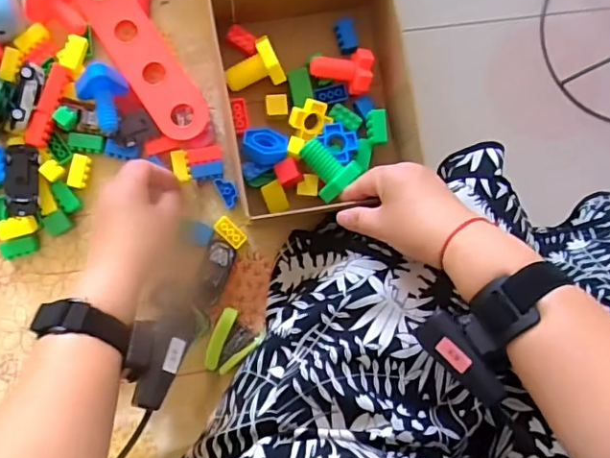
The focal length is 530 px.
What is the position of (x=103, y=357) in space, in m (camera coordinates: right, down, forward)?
(-0.135, 0.086, 0.349)

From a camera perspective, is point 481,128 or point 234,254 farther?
point 481,128

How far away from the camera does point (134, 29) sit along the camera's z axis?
0.524 meters

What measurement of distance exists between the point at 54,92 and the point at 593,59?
3.369ft

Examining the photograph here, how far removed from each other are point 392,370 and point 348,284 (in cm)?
7.8

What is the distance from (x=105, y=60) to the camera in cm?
51.9

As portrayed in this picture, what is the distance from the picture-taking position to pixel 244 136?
0.499 m

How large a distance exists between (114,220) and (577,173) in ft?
3.516

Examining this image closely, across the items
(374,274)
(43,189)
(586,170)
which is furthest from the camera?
(586,170)

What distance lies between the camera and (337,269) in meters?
0.479

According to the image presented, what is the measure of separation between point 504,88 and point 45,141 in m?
1.018

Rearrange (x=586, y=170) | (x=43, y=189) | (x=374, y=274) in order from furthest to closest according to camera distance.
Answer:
(x=586, y=170) > (x=43, y=189) > (x=374, y=274)

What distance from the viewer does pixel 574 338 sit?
30.6cm

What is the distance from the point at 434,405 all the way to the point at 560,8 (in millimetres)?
973

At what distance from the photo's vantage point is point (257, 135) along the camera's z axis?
50.1 centimetres

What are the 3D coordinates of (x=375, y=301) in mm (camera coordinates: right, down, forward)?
(57, 59, 436)

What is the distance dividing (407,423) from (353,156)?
0.236 m

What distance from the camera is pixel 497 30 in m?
1.174

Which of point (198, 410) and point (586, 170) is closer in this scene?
point (198, 410)

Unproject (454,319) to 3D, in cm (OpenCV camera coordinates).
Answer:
(10.2, 6.2, 37.2)

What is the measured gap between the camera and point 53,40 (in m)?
0.508

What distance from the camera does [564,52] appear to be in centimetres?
113.1

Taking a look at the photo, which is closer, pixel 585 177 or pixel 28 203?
pixel 28 203
